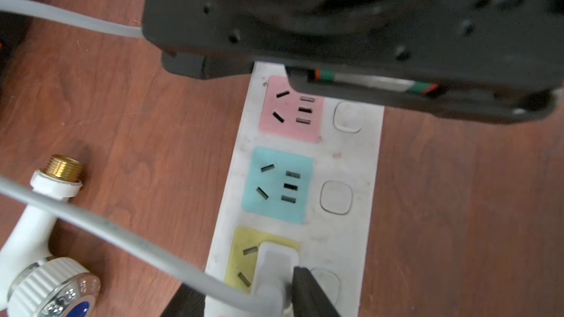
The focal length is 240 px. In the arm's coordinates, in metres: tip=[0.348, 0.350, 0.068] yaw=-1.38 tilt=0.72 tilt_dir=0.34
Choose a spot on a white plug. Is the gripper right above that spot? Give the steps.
White plug: at (277, 264)
Spot straight below the gripper: (258, 280)
Gap right in the image ≈ 0.008 m
Gap up in the image ≈ 0.007 m
Image right, in the arm's axes = (cos(yaw), sin(yaw)) = (cos(-1.38), sin(-1.38)) = (0.190, -0.982)
Image up, in the arm's axes = (-sin(yaw), cos(yaw)) = (0.982, 0.190)
Move = gap right × image right + gap up × image up = 0.008 × (0.190, -0.982) + 0.007 × (0.982, 0.190) = (0.008, -0.007) m
New position = tip + move = (0.348, 0.350) + (0.008, -0.007) = (0.356, 0.343) m
Distance to move = √(0.008² + (-0.007)²) = 0.011 m
Lined up (within 0.02 m)? 0.011 < 0.02, so yes
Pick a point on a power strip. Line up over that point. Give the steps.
Power strip: at (344, 163)
Spot straight below the gripper: (258, 280)
Gap right in the image ≈ 0.045 m
Gap up in the image ≈ 0.051 m
Image right, in the arm's axes = (cos(yaw), sin(yaw)) = (cos(-1.38), sin(-1.38)) = (0.190, -0.982)
Image up, in the arm's axes = (-sin(yaw), cos(yaw)) = (0.982, 0.190)
Move = gap right × image right + gap up × image up = 0.045 × (0.190, -0.982) + 0.051 × (0.982, 0.190) = (0.059, -0.035) m
New position = tip + move = (0.348, 0.350) + (0.059, -0.035) = (0.407, 0.315) m
Distance to move = √(0.059² + (-0.035)²) = 0.069 m
Already lined up (within 0.02 m)? 0.069 ≥ 0.02, so no
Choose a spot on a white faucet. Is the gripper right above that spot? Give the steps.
White faucet: at (32, 253)
Spot straight below the gripper: (258, 280)
Gap right in the image ≈ -0.145 m
Gap up in the image ≈ 0.004 m
Image right, in the arm's axes = (cos(yaw), sin(yaw)) = (cos(-1.38), sin(-1.38)) = (0.190, -0.982)
Image up, in the arm's axes = (-sin(yaw), cos(yaw)) = (0.982, 0.190)
Move = gap right × image right + gap up × image up = -0.145 × (0.190, -0.982) + 0.004 × (0.982, 0.190) = (-0.024, 0.143) m
New position = tip + move = (0.348, 0.350) + (-0.024, 0.143) = (0.324, 0.493) m
Distance to move = √((-0.024)² + 0.143²) = 0.145 m
Lined up (within 0.02 m)? 0.145 ≥ 0.02, so no
